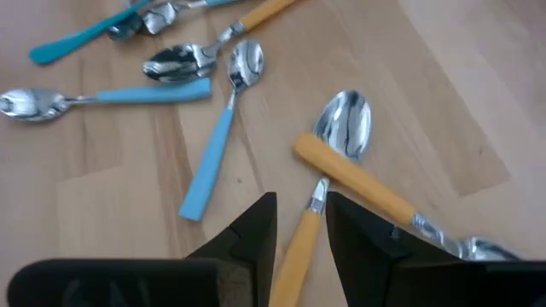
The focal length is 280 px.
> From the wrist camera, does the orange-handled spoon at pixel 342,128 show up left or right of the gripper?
Right.
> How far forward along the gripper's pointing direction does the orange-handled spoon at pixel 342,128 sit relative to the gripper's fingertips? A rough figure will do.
10 cm.
